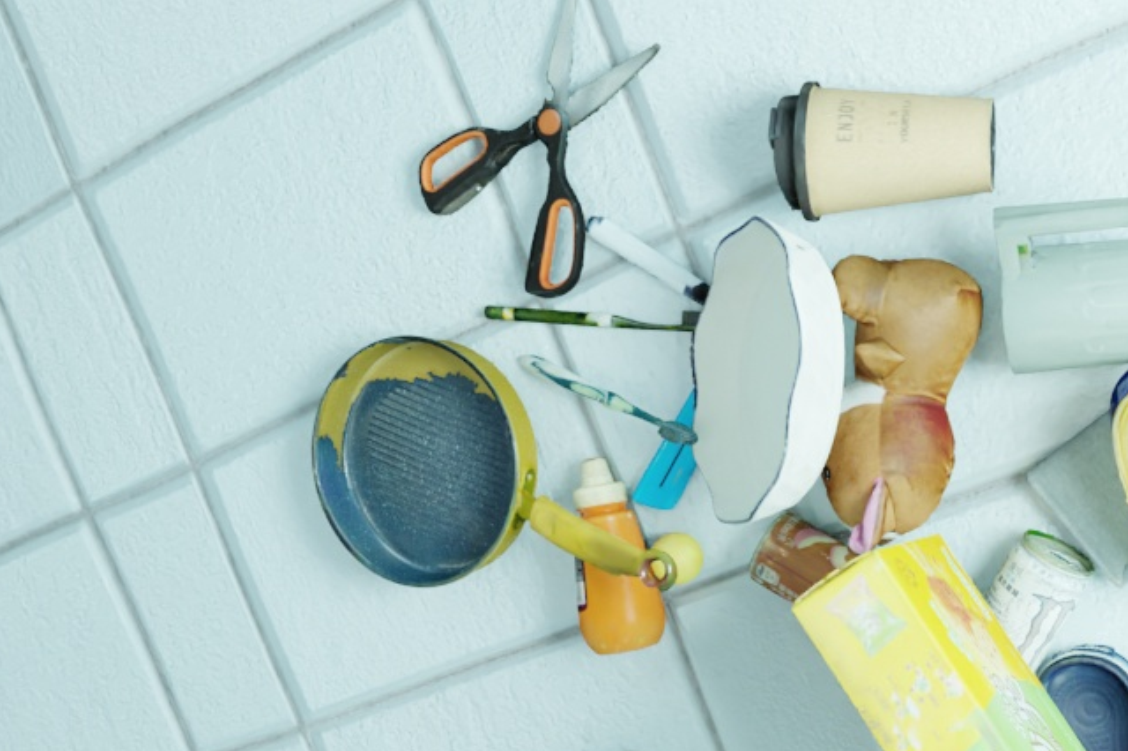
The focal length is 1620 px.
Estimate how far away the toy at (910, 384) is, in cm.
108.3
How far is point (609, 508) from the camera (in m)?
1.20
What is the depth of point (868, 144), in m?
1.03
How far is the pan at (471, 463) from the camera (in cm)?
122.7
